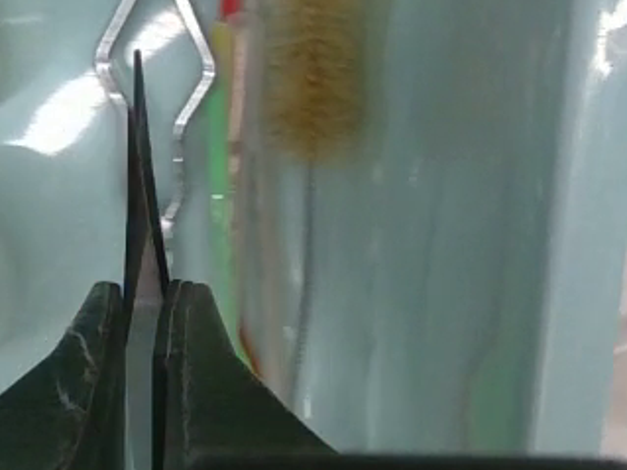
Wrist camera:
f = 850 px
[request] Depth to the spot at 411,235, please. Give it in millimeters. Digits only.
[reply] 273
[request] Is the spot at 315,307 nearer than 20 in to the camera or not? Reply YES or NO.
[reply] YES.
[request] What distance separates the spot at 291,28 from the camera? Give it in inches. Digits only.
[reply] 9.7
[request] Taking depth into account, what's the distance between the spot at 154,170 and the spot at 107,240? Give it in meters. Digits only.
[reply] 0.029
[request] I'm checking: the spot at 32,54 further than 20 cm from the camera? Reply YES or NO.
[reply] YES.
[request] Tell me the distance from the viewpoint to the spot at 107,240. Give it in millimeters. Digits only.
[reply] 267
